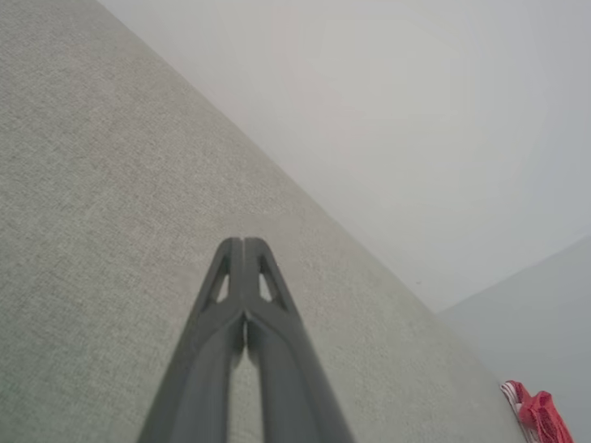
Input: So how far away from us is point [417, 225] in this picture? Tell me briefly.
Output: The z-distance from the camera to point [417, 225] is 30.3 inches.
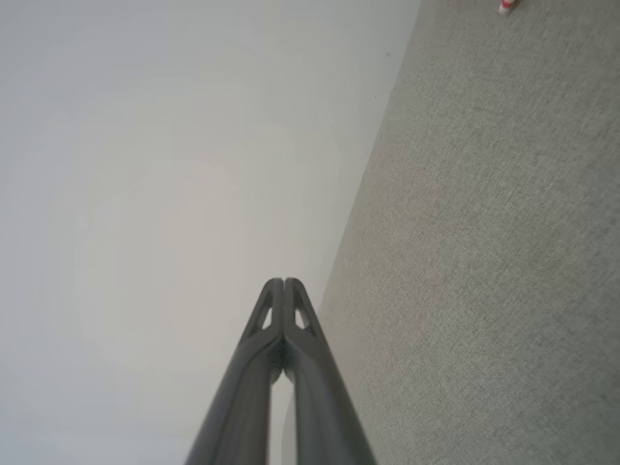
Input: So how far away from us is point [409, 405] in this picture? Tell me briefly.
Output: The z-distance from the camera to point [409, 405] is 9.1 inches.
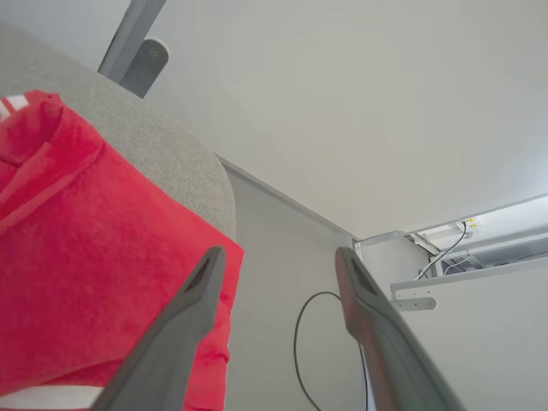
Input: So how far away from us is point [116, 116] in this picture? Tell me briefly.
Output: The z-distance from the camera to point [116, 116] is 9.8 inches.
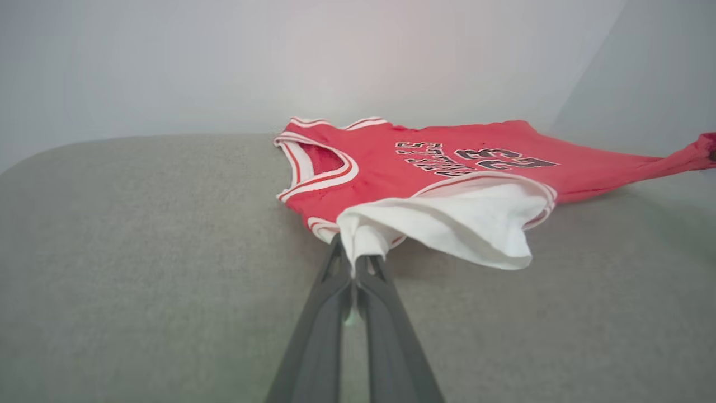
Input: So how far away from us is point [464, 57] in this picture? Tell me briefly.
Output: The z-distance from the camera to point [464, 57] is 20.0 inches.
